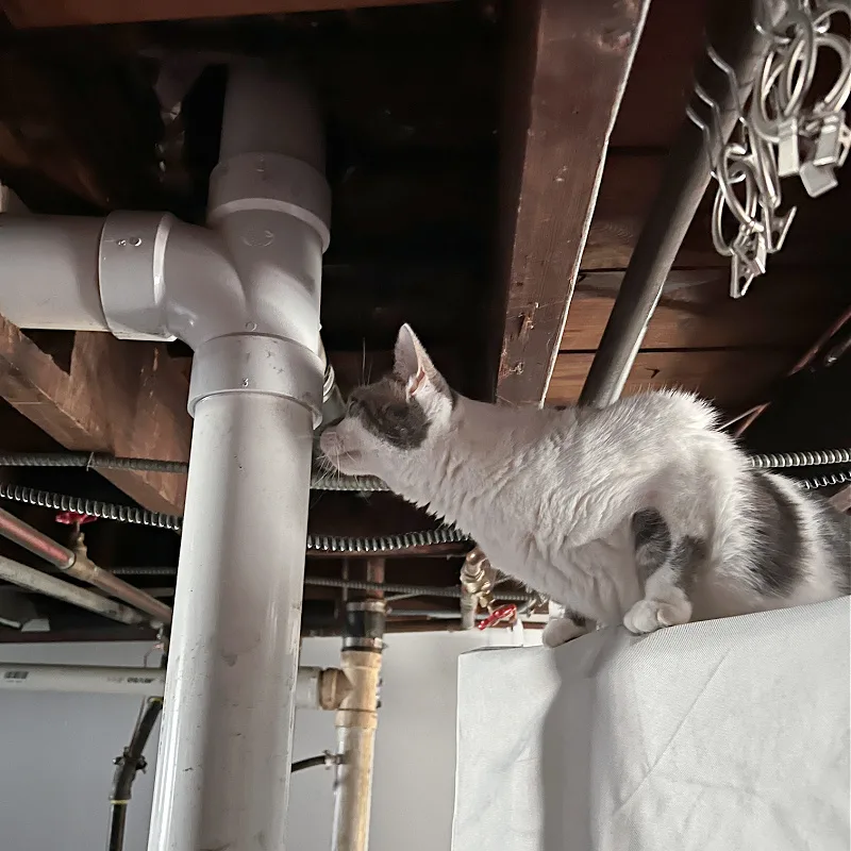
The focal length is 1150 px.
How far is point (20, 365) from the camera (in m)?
1.018
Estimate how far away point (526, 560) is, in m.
1.039
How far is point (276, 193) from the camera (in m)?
1.022
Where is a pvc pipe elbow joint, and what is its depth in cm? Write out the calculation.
Pixel: (230, 280)
Endpoints: (219, 393), (243, 154)
Size in pixels = √((243 − 219)² + (393 − 154)²) = 240 px
Actual size ≈ 21.0 cm
Distance from the camera = focal length × actual size / size in pixels = 1150 × 21.0 / 240 = 100.6 cm
